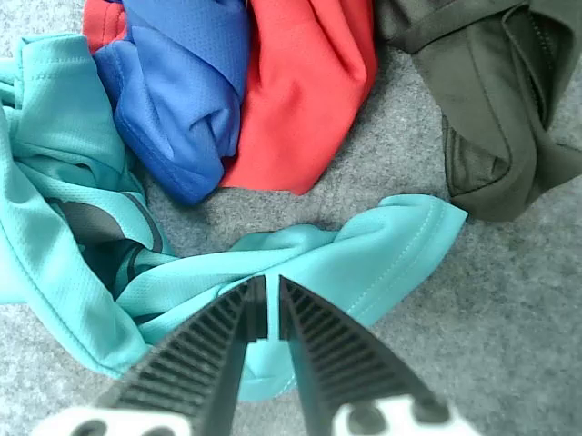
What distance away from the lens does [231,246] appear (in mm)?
216

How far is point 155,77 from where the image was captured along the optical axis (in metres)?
0.16

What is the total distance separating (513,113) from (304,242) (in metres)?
0.10

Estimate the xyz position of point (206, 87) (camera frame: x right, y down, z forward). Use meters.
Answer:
(-0.031, -0.049, 0.153)

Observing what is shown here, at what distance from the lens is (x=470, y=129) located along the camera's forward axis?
17.1 cm

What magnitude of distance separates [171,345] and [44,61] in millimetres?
142

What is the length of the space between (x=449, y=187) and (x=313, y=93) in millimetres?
81

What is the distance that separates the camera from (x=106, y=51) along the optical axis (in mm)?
204

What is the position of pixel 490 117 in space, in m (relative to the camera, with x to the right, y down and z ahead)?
(0.080, -0.040, 0.163)

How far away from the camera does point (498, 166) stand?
0.17 m

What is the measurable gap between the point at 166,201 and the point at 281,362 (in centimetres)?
10.5

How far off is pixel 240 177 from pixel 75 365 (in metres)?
0.14

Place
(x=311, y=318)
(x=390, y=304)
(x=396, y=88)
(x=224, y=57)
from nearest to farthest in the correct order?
(x=311, y=318), (x=224, y=57), (x=390, y=304), (x=396, y=88)

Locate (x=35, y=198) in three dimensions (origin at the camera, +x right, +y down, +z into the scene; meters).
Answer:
(-0.094, -0.008, 0.153)

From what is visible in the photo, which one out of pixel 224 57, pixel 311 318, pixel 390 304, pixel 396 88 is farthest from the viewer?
pixel 396 88

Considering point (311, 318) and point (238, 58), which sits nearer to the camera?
point (311, 318)

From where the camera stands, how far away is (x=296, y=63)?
16.0 cm

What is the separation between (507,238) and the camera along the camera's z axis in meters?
0.20

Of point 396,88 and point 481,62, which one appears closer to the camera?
point 481,62

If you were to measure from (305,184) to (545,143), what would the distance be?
0.10 m

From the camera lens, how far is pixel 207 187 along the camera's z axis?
0.19 meters

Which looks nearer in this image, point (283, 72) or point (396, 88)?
point (283, 72)

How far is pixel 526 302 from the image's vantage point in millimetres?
191
